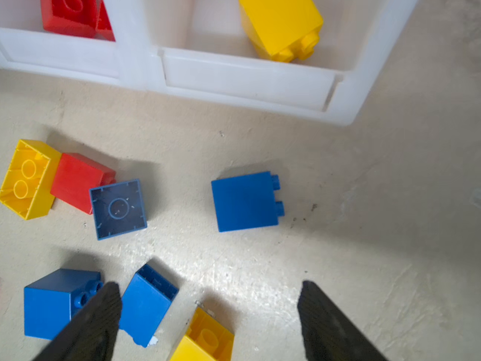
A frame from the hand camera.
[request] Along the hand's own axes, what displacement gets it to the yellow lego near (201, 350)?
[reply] 0.1 inches to the left, 2.9 inches down and 0.9 inches forward
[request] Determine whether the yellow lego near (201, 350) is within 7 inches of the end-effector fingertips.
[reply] yes
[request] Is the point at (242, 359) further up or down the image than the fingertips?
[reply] down
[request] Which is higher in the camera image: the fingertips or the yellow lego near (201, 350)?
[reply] the fingertips
